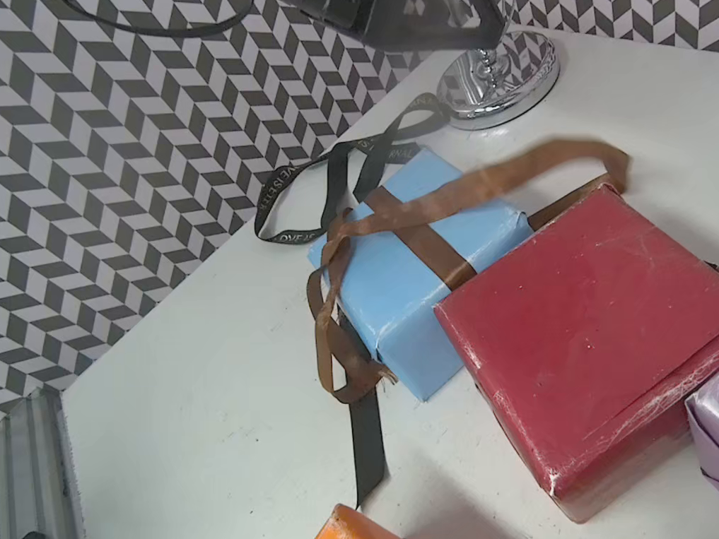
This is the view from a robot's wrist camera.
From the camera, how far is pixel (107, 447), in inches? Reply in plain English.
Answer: Pixel (107, 447) has a depth from the camera of 20 in.
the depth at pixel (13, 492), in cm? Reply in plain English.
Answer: Looking through the camera, pixel (13, 492) is about 52 cm away.
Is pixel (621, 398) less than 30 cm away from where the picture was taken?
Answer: yes
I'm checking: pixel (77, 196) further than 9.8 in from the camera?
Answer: yes
